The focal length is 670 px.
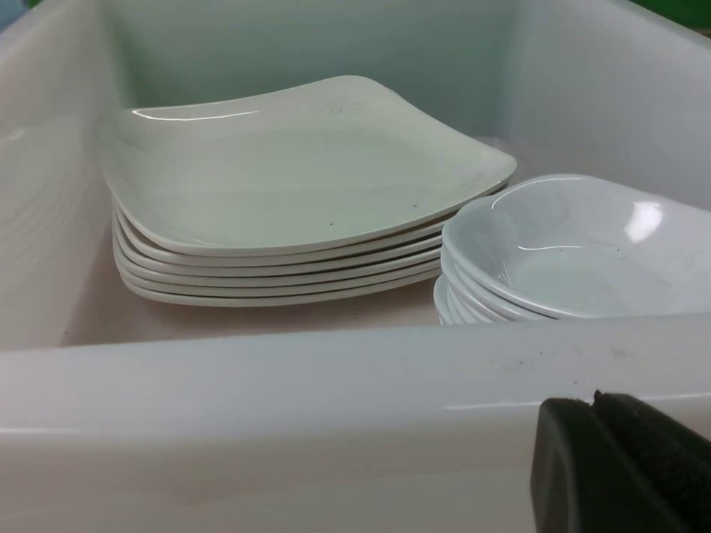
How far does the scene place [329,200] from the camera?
0.451 metres

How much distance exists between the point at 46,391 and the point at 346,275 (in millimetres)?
241

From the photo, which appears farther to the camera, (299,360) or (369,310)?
(369,310)

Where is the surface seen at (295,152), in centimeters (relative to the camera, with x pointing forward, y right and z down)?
(50.2, -4.5, -8.5)

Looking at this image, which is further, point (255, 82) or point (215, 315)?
point (255, 82)

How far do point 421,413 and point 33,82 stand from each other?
1.094 feet

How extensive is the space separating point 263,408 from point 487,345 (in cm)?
5.0

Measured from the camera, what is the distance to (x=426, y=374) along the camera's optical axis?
0.141 meters

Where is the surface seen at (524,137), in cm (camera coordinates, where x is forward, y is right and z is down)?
(56.9, 14.2, -10.9)

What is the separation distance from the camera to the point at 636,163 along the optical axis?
407 mm

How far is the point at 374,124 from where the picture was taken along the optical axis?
1.731ft

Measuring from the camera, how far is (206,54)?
0.565m

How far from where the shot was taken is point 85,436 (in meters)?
0.132

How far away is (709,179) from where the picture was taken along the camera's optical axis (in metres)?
0.343

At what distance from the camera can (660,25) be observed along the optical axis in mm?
390

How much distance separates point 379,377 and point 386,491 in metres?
0.025

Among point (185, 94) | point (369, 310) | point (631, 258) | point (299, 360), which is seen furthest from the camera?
point (185, 94)

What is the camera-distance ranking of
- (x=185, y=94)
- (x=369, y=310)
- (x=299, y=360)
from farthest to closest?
(x=185, y=94)
(x=369, y=310)
(x=299, y=360)

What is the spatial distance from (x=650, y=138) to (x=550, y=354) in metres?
0.295

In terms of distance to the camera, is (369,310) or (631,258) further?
(369,310)

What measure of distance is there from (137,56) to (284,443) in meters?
0.504

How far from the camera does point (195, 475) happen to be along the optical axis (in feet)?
0.451

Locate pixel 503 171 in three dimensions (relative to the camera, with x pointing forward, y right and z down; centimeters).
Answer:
(41.2, 9.0, -5.8)
